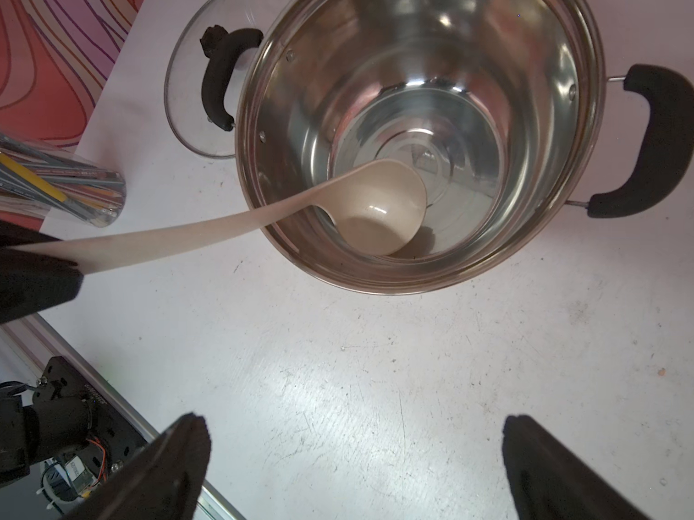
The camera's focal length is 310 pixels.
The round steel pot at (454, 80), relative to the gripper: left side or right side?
right

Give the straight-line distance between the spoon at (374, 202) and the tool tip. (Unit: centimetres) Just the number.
20.1

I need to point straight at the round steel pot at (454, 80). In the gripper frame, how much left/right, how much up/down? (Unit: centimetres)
right by 9.2 / up by 9.9

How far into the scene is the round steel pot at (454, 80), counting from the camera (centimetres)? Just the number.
31.3

